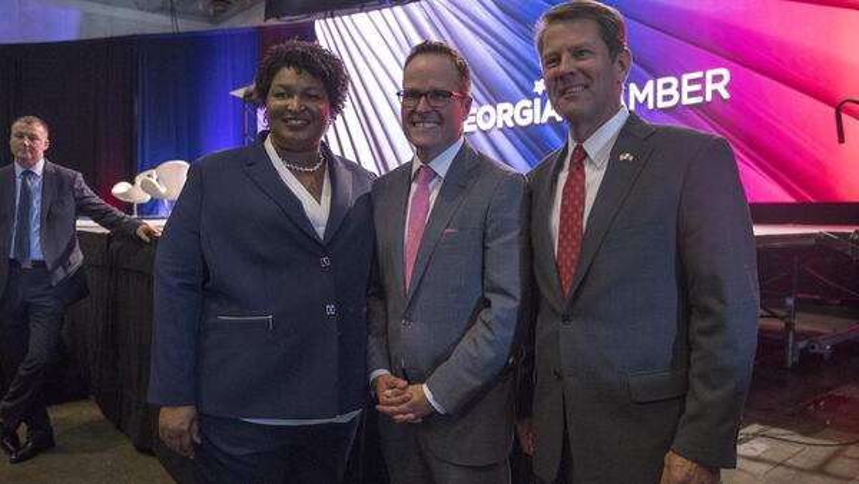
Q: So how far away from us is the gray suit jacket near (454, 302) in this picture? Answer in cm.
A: 168.2
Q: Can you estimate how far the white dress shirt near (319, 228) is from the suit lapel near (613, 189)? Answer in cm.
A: 63.1
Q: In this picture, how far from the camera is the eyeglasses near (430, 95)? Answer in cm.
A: 175.1
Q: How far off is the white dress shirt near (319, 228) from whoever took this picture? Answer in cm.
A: 177.7
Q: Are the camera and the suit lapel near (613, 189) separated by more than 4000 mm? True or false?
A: false
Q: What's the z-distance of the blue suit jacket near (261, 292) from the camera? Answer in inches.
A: 66.9
